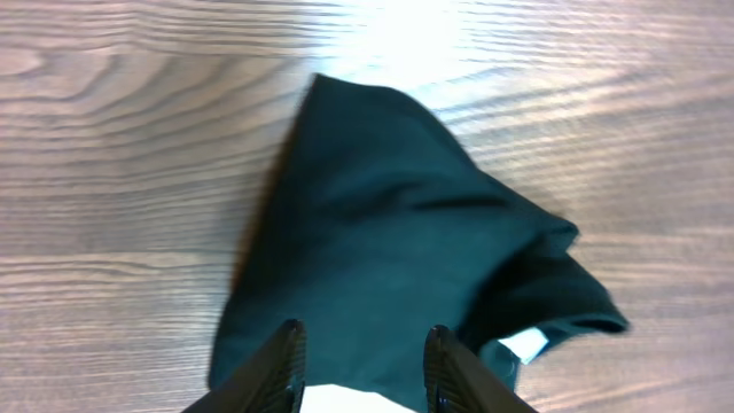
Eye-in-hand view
The gap between the jaw tips and the dark fabric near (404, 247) is about fifteen centimetres.
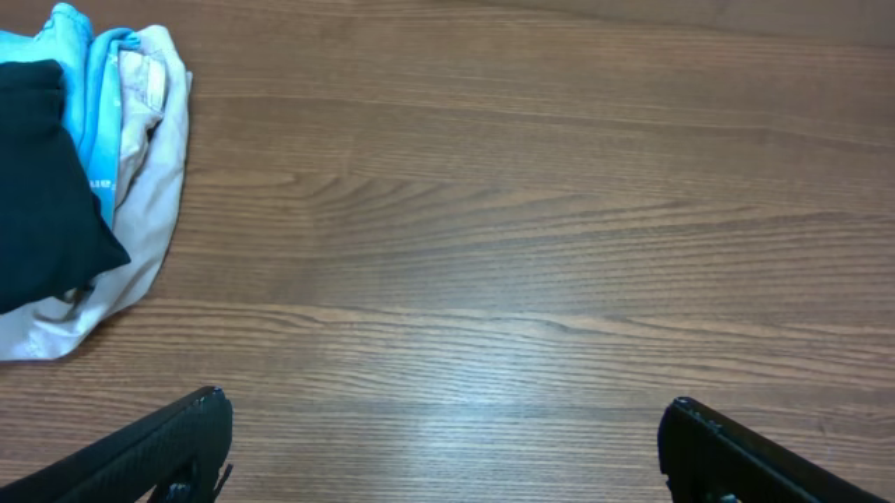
The gap between the jaw tips and the black fabric near (60, 246) is about twenty-seven centimetres.
